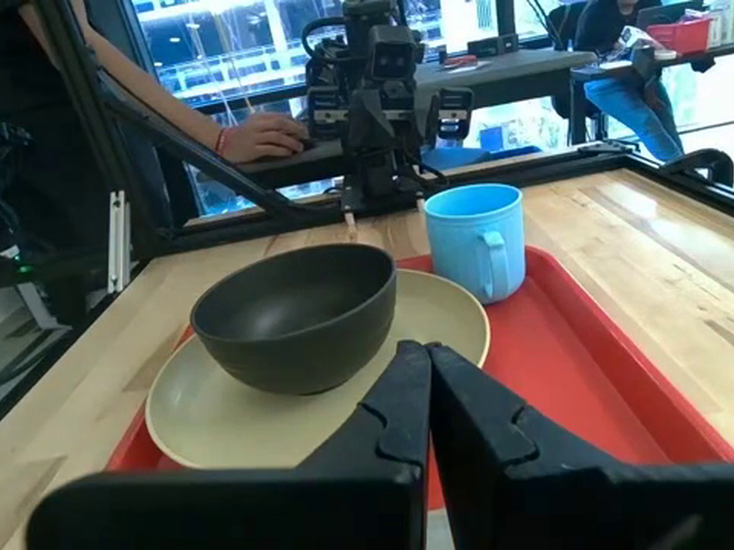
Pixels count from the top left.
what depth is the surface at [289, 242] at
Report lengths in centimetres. 71.4 centimetres
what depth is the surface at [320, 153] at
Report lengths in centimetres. 96.2 centimetres
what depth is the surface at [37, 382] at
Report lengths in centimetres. 48.3 centimetres
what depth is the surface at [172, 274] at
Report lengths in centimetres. 68.5 centimetres
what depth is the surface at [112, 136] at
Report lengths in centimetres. 68.8 centimetres
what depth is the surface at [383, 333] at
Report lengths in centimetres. 34.1 centimetres
